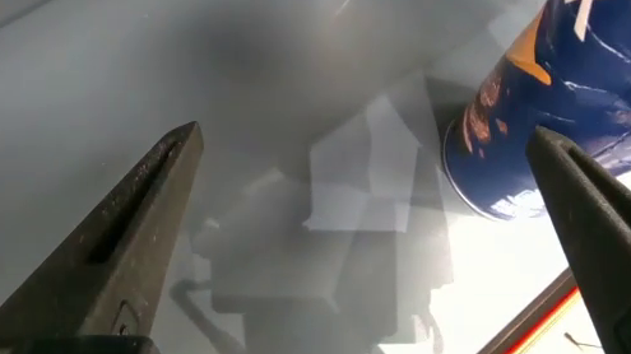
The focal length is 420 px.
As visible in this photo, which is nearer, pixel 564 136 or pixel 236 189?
pixel 564 136

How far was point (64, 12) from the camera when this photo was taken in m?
0.23

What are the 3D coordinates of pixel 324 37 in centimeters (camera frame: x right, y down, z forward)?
(0.5, -7.3, 21.5)

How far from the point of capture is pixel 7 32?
0.733 ft

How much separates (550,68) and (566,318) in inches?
4.85

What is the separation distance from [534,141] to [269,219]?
0.376 feet

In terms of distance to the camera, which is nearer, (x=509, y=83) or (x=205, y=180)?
(x=509, y=83)

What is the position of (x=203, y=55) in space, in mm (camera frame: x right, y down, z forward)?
(-58, -63, 214)

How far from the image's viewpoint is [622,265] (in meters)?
0.08

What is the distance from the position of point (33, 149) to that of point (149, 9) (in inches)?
3.65

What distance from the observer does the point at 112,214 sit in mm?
87

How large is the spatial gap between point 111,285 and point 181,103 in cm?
14.8

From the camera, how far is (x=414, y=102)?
0.20 metres

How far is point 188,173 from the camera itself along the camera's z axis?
0.11 meters

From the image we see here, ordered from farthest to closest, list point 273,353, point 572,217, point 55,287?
1. point 273,353
2. point 572,217
3. point 55,287

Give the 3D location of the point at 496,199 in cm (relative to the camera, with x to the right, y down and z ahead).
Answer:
(7.4, 0.9, 16.7)

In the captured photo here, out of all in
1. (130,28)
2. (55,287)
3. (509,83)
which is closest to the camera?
(55,287)

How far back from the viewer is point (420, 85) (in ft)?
0.67

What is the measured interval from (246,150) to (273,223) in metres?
0.04

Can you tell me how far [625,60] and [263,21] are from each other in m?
0.17

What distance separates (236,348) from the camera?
174 mm

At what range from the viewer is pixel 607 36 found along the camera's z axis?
0.284 feet

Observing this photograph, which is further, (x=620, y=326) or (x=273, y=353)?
(x=273, y=353)
